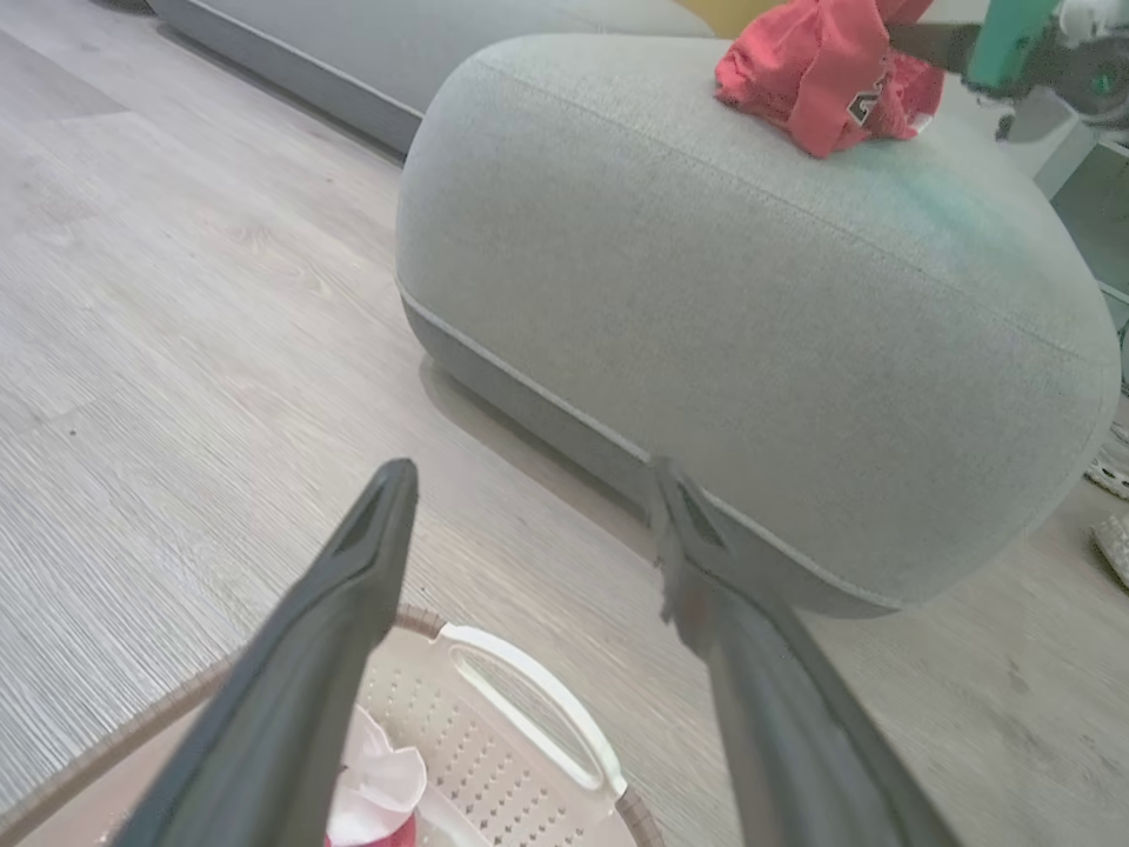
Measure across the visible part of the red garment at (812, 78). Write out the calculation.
Physical size ≈ 18.2 cm
Edge pixels: (716, 78), (943, 78)
Size in pixels = 943 − 716 = 227 px
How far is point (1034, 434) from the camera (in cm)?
36.4
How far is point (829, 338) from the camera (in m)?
0.393
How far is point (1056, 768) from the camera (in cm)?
52.9
